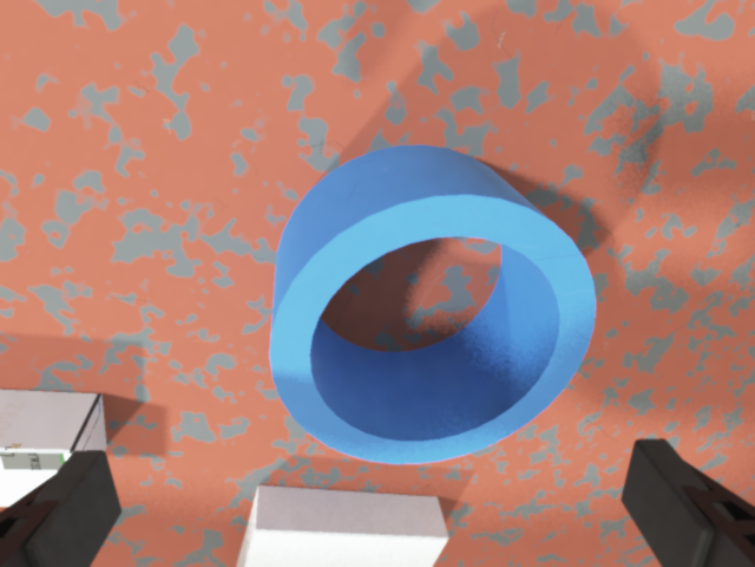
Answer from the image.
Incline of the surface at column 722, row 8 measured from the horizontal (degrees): 0°
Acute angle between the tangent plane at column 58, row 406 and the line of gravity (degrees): 0°
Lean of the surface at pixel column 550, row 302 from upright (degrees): 0°
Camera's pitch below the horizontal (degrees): 58°
